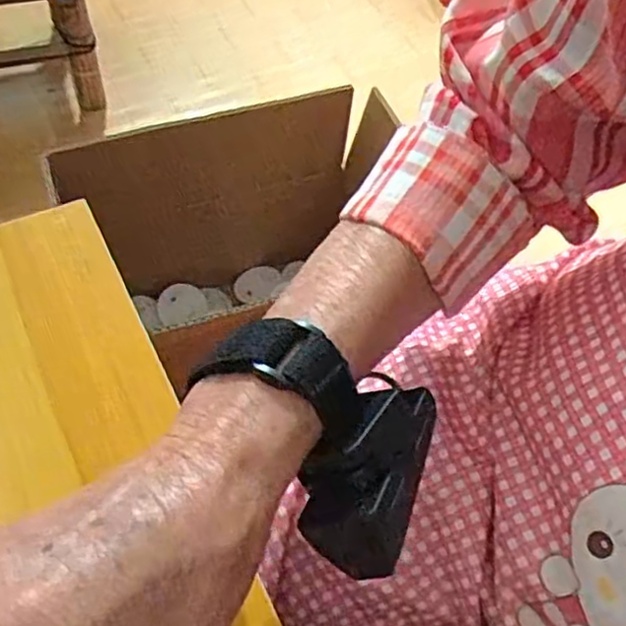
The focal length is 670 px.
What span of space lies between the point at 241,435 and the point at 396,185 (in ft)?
0.408

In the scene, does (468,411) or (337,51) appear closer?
(468,411)

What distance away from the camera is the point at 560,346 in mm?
305

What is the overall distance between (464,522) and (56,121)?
1005 millimetres

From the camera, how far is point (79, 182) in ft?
2.371

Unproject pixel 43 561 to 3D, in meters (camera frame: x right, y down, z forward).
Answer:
(-0.067, 0.062, 0.164)

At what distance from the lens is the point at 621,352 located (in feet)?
0.899

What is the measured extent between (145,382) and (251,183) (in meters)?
0.538

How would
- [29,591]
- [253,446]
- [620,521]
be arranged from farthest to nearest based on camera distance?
[620,521]
[253,446]
[29,591]

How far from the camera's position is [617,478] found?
25.7cm

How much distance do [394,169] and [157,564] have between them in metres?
0.179

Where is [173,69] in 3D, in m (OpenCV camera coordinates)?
(-0.247, -0.428, 1.183)

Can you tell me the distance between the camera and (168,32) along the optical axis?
1.253 meters

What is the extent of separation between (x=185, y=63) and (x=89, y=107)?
0.189m

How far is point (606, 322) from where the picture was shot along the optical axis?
0.291 meters

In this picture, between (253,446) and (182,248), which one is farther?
(182,248)

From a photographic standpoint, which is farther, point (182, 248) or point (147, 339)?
point (182, 248)

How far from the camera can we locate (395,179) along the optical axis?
272mm

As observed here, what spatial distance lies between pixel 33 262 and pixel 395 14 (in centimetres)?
123.4

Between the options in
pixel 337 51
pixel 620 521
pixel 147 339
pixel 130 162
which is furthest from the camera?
pixel 337 51

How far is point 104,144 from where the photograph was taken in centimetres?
68.6

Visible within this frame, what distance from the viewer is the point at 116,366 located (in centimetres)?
33.3

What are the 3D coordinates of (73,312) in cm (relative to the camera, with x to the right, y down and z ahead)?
(-12.6, -0.1, 35.0)
